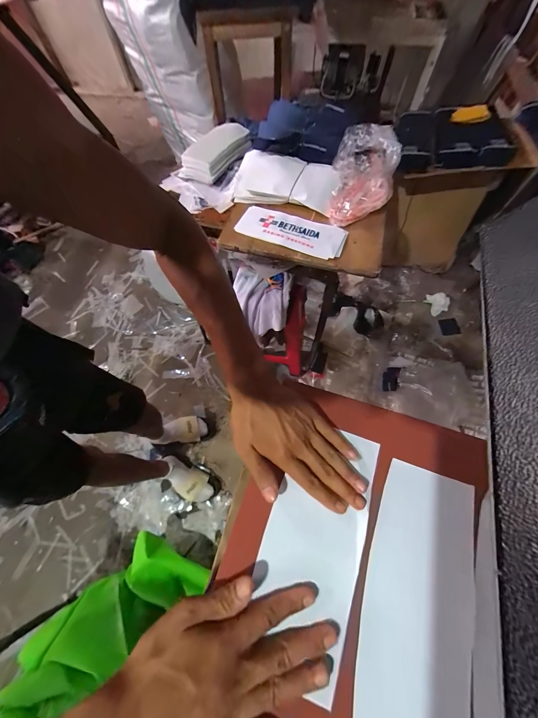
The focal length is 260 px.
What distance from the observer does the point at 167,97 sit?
1.284 meters

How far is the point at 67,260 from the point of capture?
66.09 inches

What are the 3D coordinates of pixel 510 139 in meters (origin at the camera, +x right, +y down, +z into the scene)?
(0.826, -0.750, 0.877)

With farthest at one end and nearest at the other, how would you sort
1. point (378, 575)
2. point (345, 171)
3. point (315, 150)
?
1. point (315, 150)
2. point (345, 171)
3. point (378, 575)

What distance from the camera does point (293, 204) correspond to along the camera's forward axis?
682 millimetres

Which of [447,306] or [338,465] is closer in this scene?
[338,465]

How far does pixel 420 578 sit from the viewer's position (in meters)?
0.297

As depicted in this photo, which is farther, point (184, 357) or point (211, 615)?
point (184, 357)

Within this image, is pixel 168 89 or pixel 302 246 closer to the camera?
pixel 302 246

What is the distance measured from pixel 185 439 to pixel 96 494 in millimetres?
401

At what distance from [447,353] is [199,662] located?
1.365m

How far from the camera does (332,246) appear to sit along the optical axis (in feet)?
1.995

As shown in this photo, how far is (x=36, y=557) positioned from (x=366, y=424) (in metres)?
1.310

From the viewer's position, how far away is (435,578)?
294 millimetres

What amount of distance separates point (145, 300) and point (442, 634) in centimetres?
164.8

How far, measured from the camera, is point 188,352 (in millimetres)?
1347

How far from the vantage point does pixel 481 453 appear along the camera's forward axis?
1.067 ft

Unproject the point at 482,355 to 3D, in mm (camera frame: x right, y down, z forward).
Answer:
(942, -16, 1130)

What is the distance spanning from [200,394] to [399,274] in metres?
1.286

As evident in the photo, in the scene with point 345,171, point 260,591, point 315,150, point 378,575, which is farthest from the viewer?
point 315,150

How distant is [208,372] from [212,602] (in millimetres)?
1079

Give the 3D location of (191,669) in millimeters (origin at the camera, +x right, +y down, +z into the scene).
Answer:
(-66, 263, 217)

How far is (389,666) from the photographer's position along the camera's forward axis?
260mm
